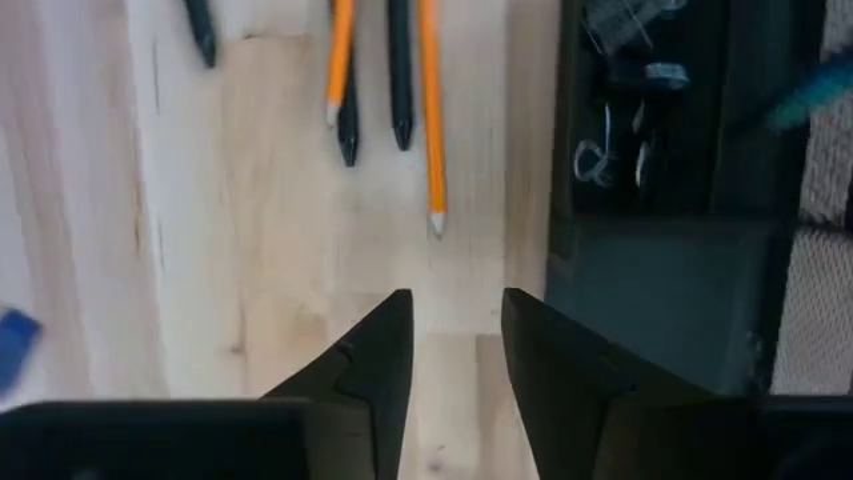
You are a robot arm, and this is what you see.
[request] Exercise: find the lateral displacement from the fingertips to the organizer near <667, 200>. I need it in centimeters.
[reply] About 9.8 cm to the right, I think.
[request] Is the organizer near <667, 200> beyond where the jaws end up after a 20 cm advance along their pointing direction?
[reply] Nope
